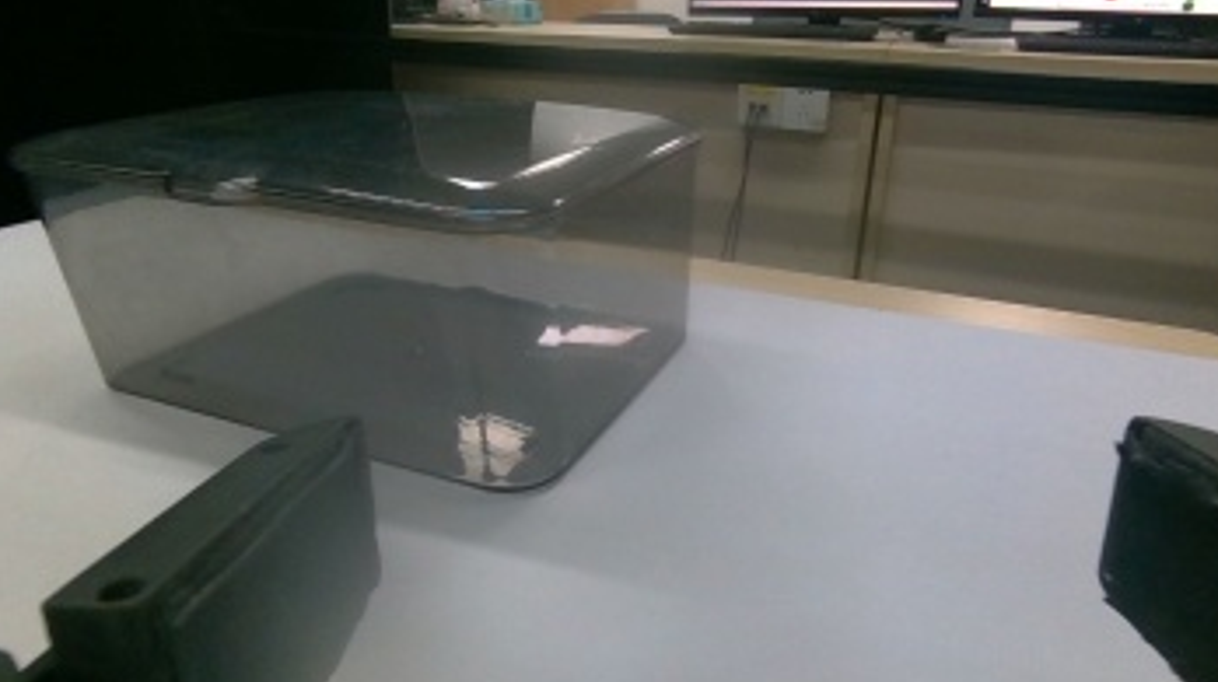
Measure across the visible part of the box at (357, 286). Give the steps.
Physical span ≈ 25.5 cm
Opposite edges: (61, 268), (686, 306)
Span in pixels = √((686 - 61)² + (306 - 268)²) = 626 px
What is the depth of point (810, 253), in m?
1.560
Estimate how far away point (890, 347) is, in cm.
37.4
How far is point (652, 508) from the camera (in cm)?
26.1
